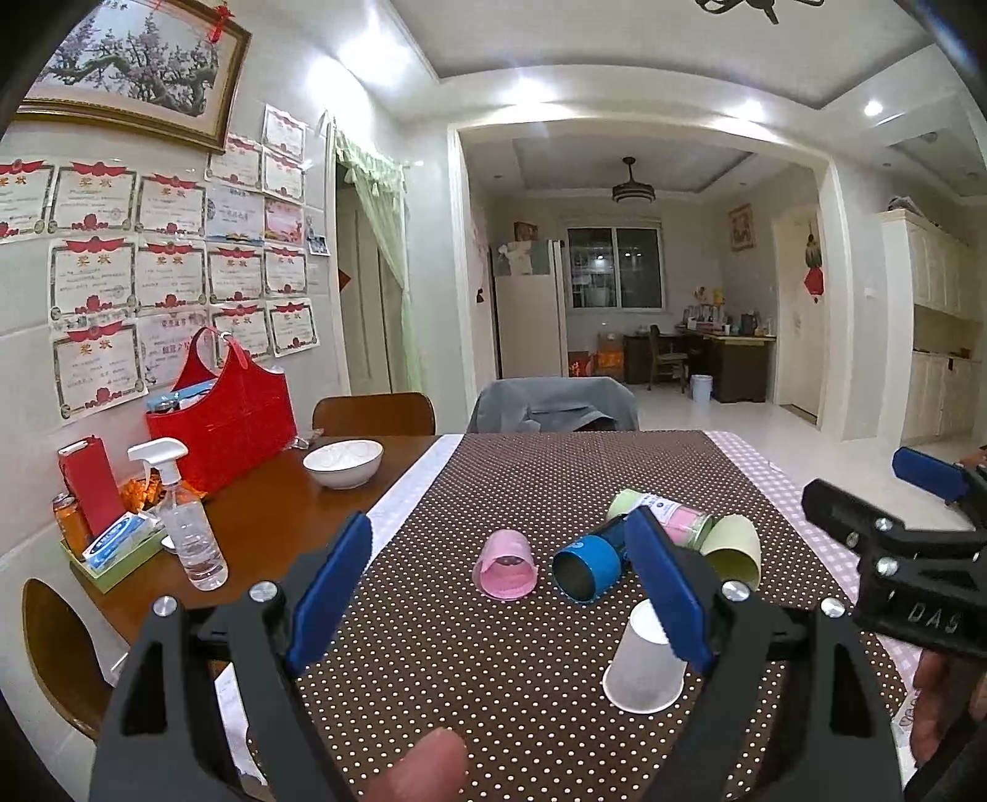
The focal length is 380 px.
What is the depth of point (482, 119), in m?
2.077
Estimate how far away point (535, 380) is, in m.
1.187
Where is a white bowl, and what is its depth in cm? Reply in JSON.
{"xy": [330, 472], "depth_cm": 65.4}
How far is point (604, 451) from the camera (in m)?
0.790
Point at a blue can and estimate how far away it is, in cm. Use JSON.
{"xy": [587, 566], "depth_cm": 35.3}
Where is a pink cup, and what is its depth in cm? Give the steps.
Location: (505, 572)
Opposite edges: (475, 565), (535, 565)
Size in the image = 535 - 475 = 60 px
Actual size: about 6.5 cm
Depth = focal length * actual size / size in the image = 380 * 6.5 / 60 = 41.2 cm
